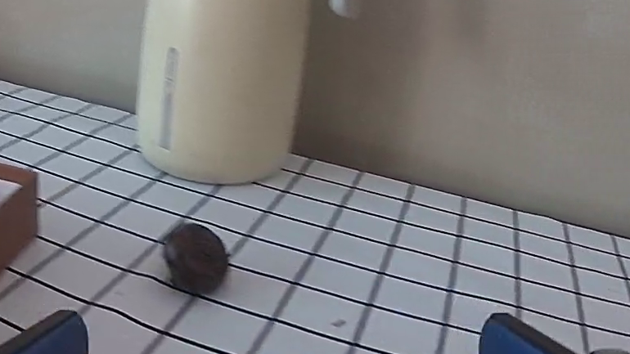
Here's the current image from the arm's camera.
Operator: Which is nearer the left edge of the frame, the black grid or the dark wrinkled oval fruit seen at (193, 251)?
Robot: the dark wrinkled oval fruit
Operator: Which of the dark wrinkled oval fruit seen at (193, 251) or the black grid would a right-to-left scan of the image pass over first?
Robot: the black grid
